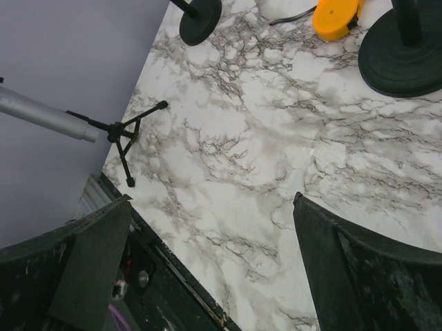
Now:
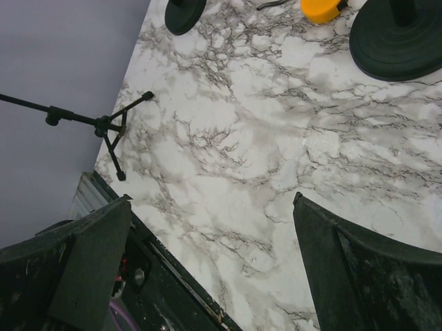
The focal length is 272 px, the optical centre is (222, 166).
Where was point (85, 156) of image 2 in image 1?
[93, 159]
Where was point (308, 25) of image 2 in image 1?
[319, 41]
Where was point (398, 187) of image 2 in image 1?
[402, 198]
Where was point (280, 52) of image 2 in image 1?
[291, 65]
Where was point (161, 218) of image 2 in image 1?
[168, 222]
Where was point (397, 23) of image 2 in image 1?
[404, 44]
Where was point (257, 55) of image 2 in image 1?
[269, 68]
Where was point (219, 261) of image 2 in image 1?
[224, 265]
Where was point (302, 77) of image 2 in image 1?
[311, 90]
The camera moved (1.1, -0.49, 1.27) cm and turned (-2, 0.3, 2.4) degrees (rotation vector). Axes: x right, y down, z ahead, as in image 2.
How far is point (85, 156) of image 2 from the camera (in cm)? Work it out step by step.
Same point in image 1: (93, 159)
Lens distortion: small
Corrected for the turn = (93, 159) rotated by (2, -0.3, -2.4) degrees = (91, 155)
Shift in x = 91 - 85 = 6 px, too small to triangulate
Depth ≈ 72.3 cm
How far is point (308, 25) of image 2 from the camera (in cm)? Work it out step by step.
Same point in image 1: (319, 41)
Lens distortion: small
Corrected for the turn = (319, 41) rotated by (2, -0.3, -2.4) degrees = (313, 26)
Shift in x = 313 - 308 = 5 px, too small to triangulate
Depth ≈ 35.0 cm
